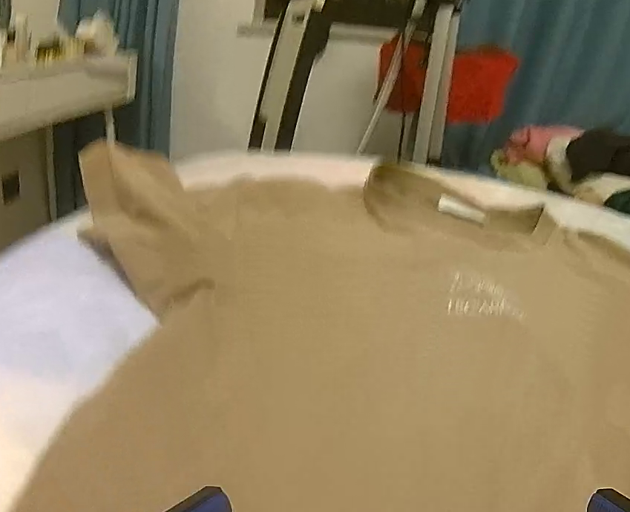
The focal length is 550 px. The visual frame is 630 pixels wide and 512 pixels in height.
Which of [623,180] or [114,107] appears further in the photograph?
[114,107]

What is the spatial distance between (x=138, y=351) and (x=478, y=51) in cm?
121.9

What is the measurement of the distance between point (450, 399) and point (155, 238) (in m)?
0.271

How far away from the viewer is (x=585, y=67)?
1.481 m

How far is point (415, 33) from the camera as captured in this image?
1.205 m

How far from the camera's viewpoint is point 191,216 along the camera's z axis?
482 mm

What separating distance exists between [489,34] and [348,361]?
1.461m

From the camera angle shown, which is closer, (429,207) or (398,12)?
(429,207)

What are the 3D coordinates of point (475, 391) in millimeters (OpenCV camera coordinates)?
(96, 80, 316)

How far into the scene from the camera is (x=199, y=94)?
1844 mm

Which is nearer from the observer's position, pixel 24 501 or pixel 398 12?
pixel 24 501

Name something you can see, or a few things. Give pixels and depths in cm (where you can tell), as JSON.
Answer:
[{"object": "red bag", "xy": [457, 81]}, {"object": "tan short-sleeved cotton T-shirt", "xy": [405, 378], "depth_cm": 32.5}]

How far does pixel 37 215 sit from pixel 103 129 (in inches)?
15.60

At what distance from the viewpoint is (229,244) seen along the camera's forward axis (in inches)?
18.18

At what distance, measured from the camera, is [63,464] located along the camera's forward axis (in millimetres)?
238

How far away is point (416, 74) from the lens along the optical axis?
4.031 ft

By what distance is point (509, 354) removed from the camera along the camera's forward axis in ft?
1.145

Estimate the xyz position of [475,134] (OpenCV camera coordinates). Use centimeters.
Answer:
(46.2, -37.2, 158.2)
